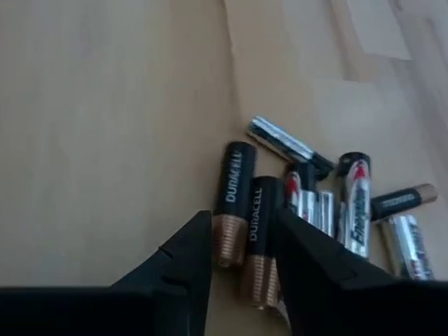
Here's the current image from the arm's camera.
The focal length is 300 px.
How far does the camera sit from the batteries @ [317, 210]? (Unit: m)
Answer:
The batteries @ [317, 210] appears at a camera distance of 0.129 m.
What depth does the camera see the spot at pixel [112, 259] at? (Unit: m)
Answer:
From the viewpoint of this photo, the spot at pixel [112, 259] is 0.104 m away.
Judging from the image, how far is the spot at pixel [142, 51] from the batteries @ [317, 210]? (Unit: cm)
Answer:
Going straight from the spot at pixel [142, 51] to the batteries @ [317, 210] covers 10.8 cm.
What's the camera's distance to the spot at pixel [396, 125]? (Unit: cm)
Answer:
From the lens, the spot at pixel [396, 125] is about 18.2 cm away.
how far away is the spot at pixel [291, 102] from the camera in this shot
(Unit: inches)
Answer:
The distance from the camera to the spot at pixel [291, 102] is 6.4 in.
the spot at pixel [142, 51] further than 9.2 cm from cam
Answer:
yes
